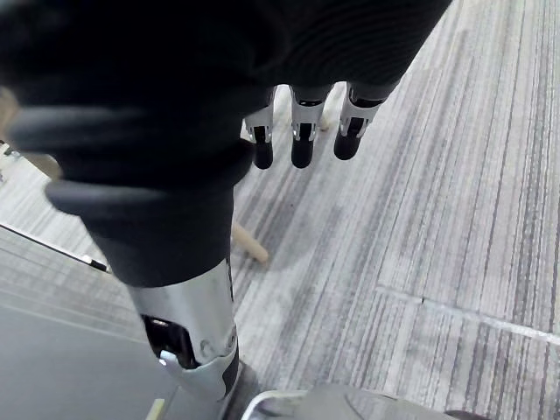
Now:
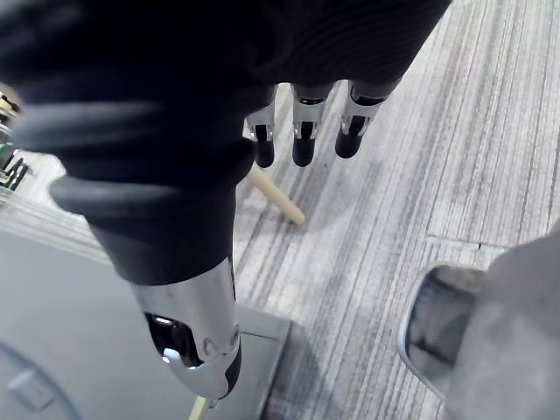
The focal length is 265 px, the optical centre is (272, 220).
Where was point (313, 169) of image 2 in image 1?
[280, 207]
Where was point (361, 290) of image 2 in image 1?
[314, 336]
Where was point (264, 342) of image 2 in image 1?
hidden
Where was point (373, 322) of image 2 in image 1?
[322, 371]
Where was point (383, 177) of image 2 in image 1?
[342, 223]
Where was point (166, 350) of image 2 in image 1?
on the gripper
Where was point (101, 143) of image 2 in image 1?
on the gripper
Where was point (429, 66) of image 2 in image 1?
[389, 122]
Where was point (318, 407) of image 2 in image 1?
out of view
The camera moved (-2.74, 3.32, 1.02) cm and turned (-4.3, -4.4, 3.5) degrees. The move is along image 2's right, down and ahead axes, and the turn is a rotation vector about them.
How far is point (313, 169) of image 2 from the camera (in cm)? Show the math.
In image 1: (280, 207)
Lens distortion: small
With the camera's turn undone = (280, 207) rotated by (4.3, 4.4, -3.5) degrees = (299, 186)
Shift in y = 186 − 169 = 17 px
Pixels from centre = 186 − 220 = -34 px
Depth = (focal length × move down − pixels from centre × move ahead) ÷ shift = (265 × 3.32 − (-34) × 1.02) ÷ 17 = (879.8 − (-34.68)) ÷ 17 = 914.48 ÷ 17 = 53.8 cm
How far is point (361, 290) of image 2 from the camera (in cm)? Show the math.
In image 1: (314, 336)
Lens distortion: small
With the camera's turn undone = (314, 336) rotated by (4.3, 4.4, -3.5) degrees = (340, 311)
Shift in x = 340 − 361 = -21 px
Pixels from centre = 340 − 272 = 68 px
Depth = (focal length × move right − pixels from centre × move ahead) ÷ shift = (265 × (-2.74) − 68 × 1.02) ÷ (-21) = (-726.1 − 69.36) ÷ (-21) = -795.46 ÷ (-21) = 37.9 cm
